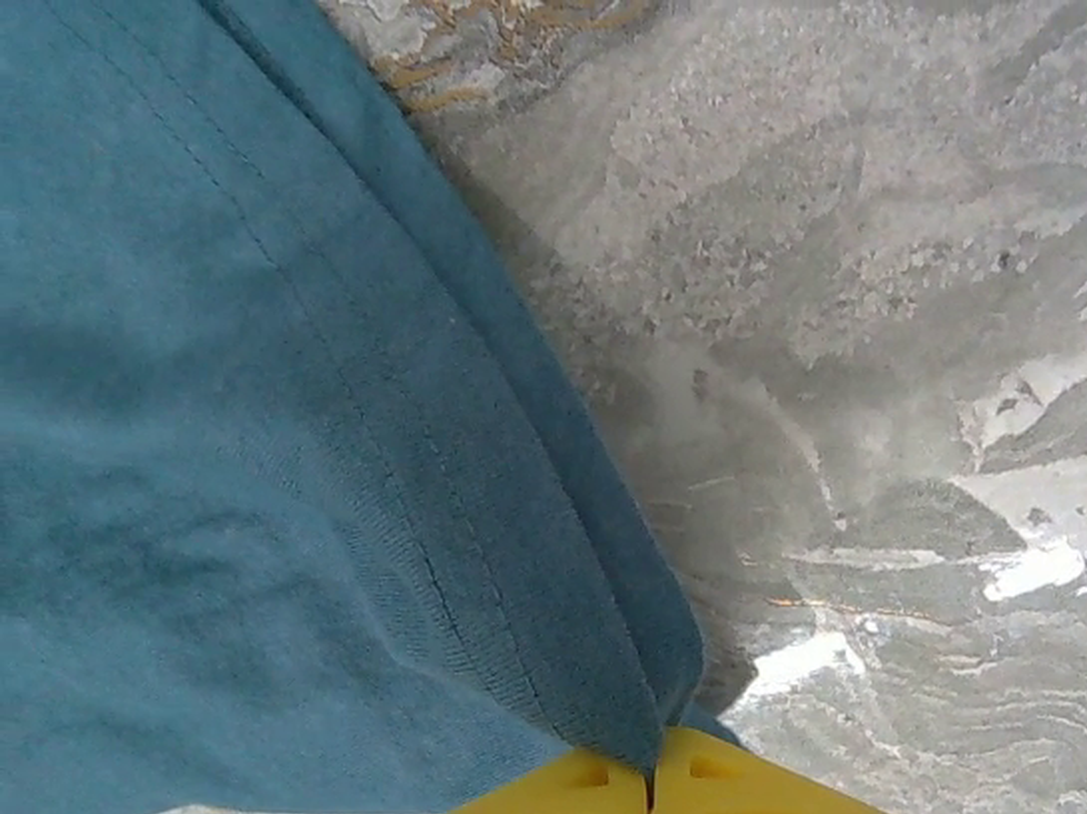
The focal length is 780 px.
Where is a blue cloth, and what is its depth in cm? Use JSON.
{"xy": [202, 260], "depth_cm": 13.2}
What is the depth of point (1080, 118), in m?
0.11
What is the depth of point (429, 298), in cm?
12.3
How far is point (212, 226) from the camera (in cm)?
13.0
